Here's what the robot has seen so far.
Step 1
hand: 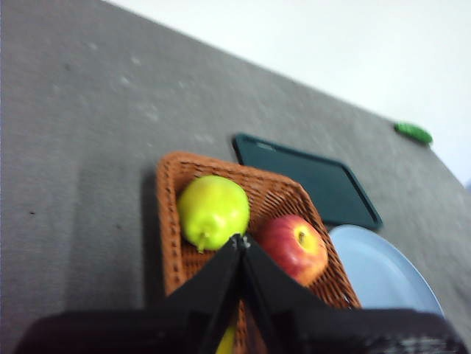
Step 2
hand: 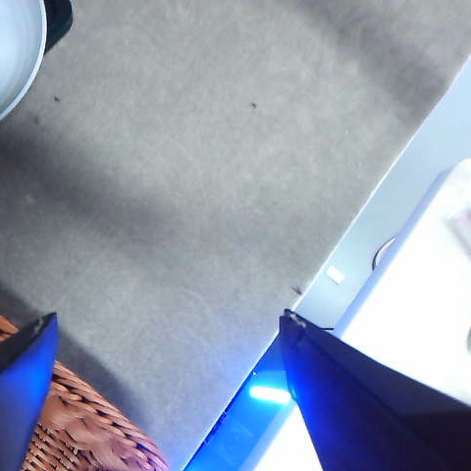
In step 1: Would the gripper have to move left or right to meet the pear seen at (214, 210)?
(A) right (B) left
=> B
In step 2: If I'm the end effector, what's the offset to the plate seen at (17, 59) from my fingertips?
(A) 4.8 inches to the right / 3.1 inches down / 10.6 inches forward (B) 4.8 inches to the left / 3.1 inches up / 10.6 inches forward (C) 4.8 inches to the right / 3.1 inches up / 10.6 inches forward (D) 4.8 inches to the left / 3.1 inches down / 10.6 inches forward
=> B
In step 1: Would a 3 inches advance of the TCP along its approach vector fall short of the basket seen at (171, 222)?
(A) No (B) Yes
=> B
